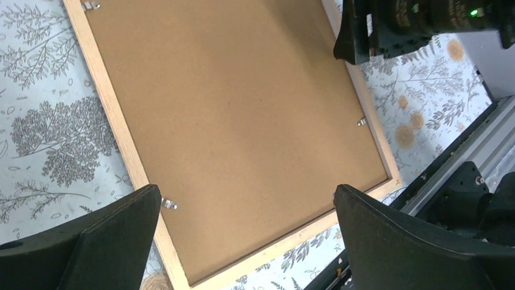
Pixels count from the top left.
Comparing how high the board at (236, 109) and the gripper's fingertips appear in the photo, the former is higher.
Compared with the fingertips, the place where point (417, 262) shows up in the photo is lower.
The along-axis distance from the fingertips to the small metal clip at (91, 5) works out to 25.1 cm.
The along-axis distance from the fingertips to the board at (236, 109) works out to 19.8 cm.
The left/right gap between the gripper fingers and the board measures 2.0 cm to the left.
